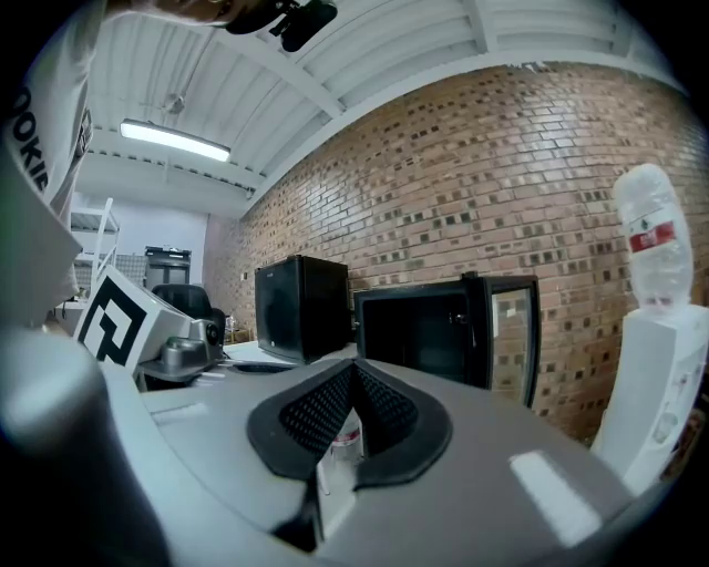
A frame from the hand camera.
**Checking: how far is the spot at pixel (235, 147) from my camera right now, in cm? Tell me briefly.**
141.6 centimetres, roughly.

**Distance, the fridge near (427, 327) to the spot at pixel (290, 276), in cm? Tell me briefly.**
60.7 centimetres

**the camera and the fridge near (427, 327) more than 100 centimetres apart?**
no

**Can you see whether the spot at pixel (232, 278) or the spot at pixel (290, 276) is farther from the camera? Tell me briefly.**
the spot at pixel (232, 278)

